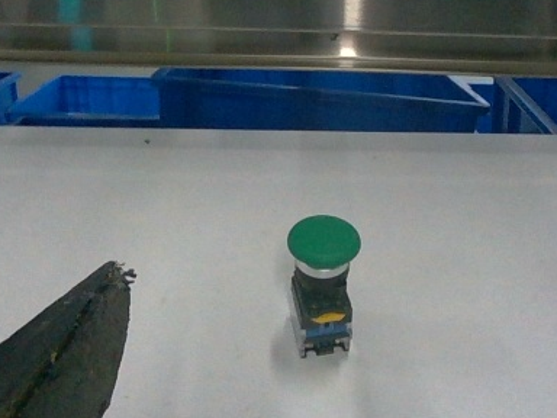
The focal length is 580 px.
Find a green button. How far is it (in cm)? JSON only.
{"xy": [324, 286], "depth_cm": 29.8}
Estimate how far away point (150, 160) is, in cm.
49.7
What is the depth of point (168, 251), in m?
0.40
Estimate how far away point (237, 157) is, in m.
0.50
